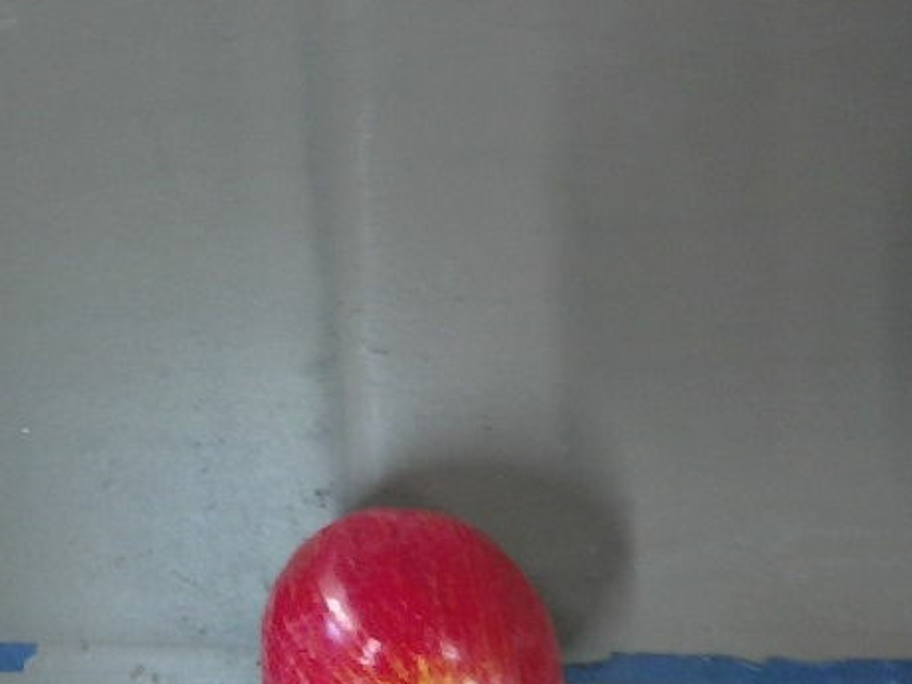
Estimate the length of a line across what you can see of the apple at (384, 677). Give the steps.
True size: about 7.1 cm
Opposite edges: (264, 677), (560, 677)
Size in the image = 560 - 264 = 296 px
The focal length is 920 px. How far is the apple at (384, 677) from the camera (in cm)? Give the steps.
Distance = focal length * true size / size in the image = 920 * 7.1 / 296 = 22.1 cm
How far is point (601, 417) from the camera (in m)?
0.258
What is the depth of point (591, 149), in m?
0.249
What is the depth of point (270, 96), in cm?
26.1
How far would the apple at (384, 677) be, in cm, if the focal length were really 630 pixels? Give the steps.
Distance = focal length * true size / size in the image = 630 * 7.1 / 296 = 15.1 cm
